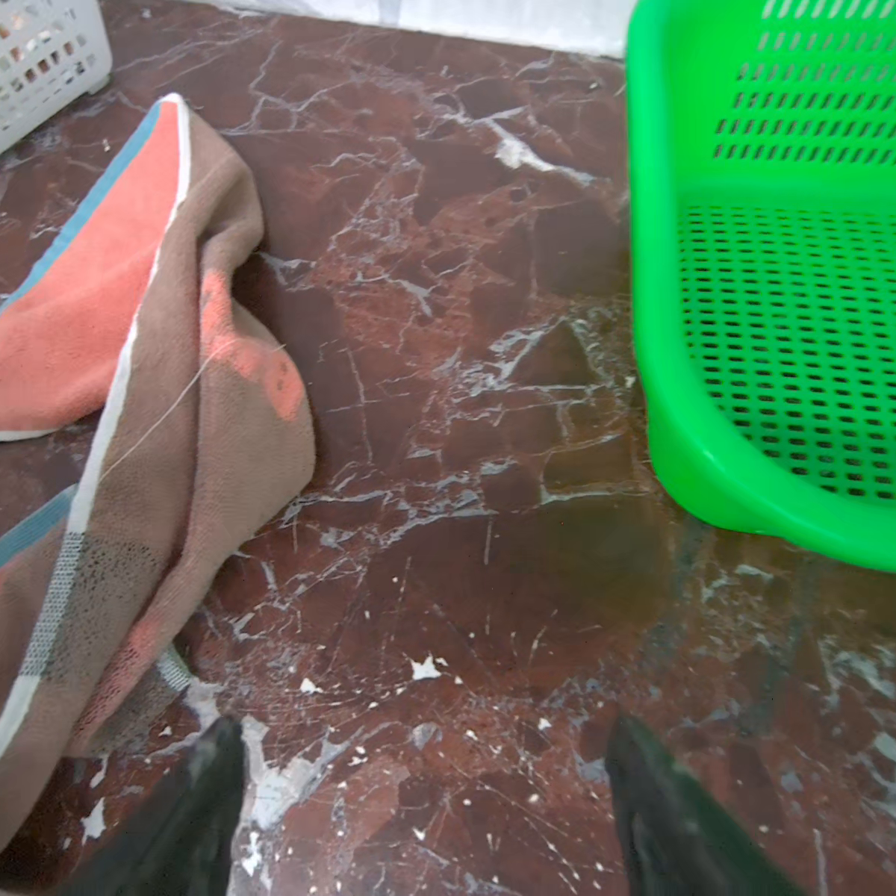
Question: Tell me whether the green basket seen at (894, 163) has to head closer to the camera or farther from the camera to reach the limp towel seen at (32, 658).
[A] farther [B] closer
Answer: [B]

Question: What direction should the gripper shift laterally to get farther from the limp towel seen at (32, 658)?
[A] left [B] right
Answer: [B]

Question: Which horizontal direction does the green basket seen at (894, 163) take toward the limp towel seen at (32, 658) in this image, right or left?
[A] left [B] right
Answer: [A]

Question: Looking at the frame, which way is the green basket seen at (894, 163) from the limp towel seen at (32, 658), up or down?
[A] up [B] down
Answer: [A]

